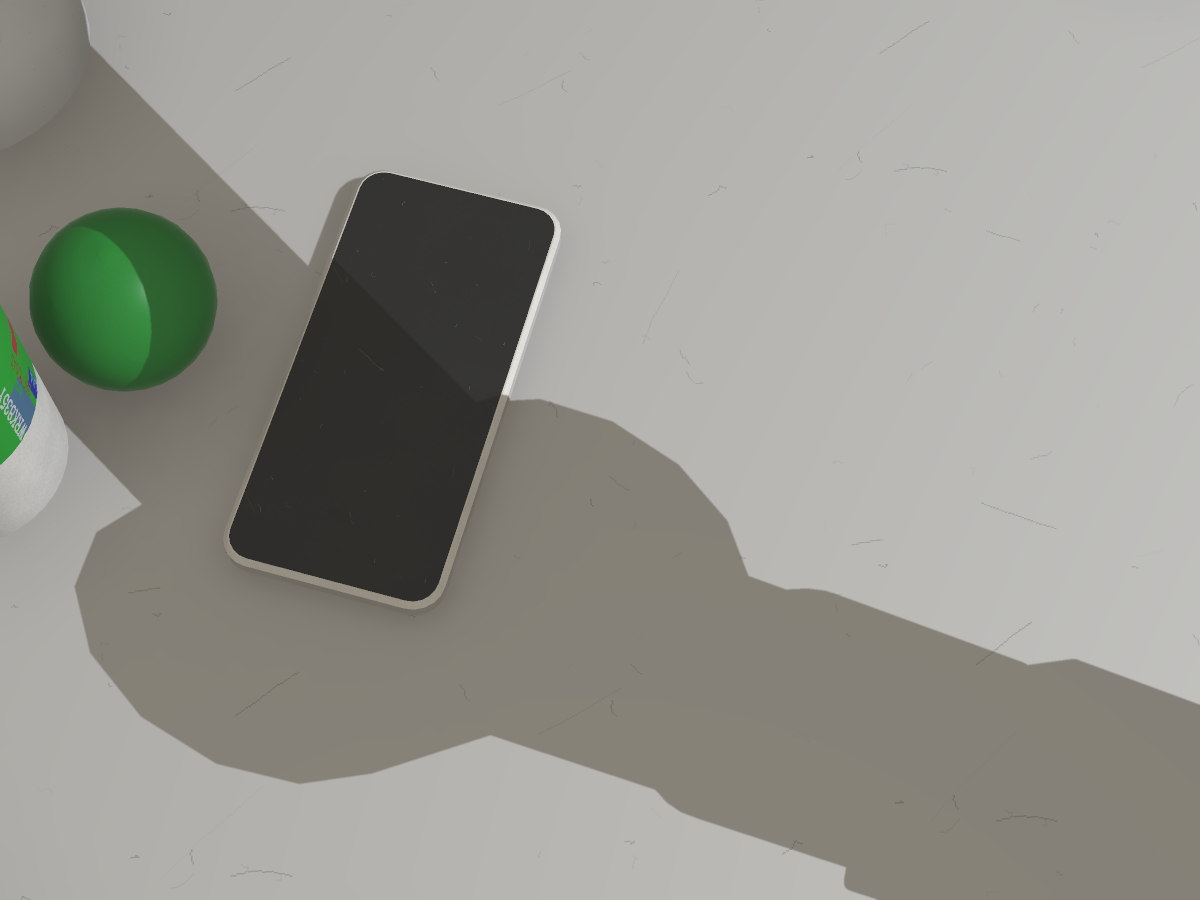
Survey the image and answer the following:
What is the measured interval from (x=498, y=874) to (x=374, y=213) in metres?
0.220

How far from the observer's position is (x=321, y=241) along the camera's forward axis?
2.187ft

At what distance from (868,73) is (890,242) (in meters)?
0.067

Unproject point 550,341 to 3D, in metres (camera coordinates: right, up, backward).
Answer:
(-0.016, 0.035, -0.652)

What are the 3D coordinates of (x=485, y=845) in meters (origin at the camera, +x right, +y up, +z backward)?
(-0.033, -0.114, -0.584)

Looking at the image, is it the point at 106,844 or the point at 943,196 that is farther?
the point at 943,196

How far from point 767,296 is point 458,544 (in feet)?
0.436

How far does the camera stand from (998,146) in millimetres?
683

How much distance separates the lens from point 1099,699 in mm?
603

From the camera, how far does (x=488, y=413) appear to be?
632 millimetres

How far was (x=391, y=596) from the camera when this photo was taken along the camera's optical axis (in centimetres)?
60.7

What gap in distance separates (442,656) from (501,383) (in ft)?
0.293

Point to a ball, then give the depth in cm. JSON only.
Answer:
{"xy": [123, 299], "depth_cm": 59.7}

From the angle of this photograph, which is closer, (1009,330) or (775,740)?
(775,740)

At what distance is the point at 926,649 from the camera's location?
0.609 m

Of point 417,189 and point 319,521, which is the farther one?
point 417,189

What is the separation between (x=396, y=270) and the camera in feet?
2.142

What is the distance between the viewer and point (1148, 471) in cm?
63.4
